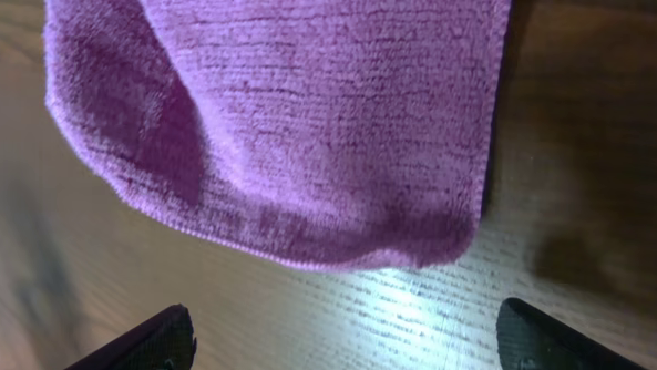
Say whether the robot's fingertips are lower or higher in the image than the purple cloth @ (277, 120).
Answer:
The robot's fingertips are lower in the image.
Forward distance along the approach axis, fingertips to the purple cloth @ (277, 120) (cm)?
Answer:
That'd be 5.4 cm.
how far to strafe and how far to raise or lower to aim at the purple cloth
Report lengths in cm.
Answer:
Shift 2.1 cm to the left and 4.3 cm up.
